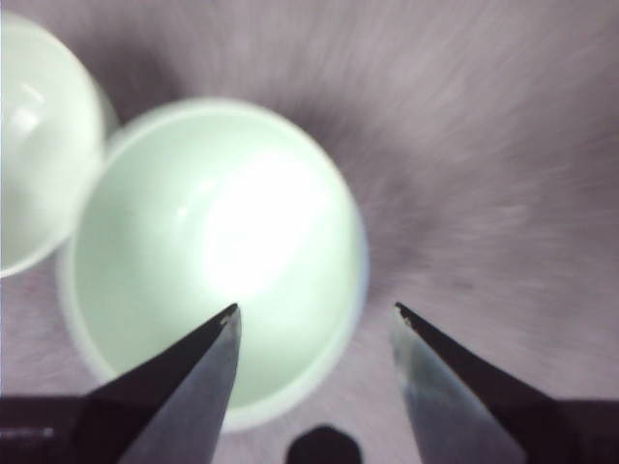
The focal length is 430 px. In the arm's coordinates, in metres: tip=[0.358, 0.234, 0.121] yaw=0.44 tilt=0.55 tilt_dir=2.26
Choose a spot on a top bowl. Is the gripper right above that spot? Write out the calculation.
Top bowl: pixel (218, 207)
Going straight down, the gripper lands at: (336, 311)
Error right in the picture: about -0.071 m
Error up in the picture: about 0.056 m
Picture right, in the arm's axes = (cos(yaw), sin(yaw)) = (cos(0.44), sin(0.44)) = (0.905, 0.426)
Picture up, in the arm's axes = (-sin(yaw), cos(yaw)) = (-0.426, 0.905)
Move = error right * picture right + error up * picture up = -0.071 * (0.905, 0.426) + 0.056 * (-0.426, 0.905) = (-0.088, 0.020) m
Target = tip + move = (0.358, 0.234) + (-0.088, 0.020) = (0.270, 0.254) m
Length of the move = sqrt((-0.088)^2 + 0.020^2) = 0.090 m
Lined up (within 0.02 m)? 0.090 >= 0.02, so no
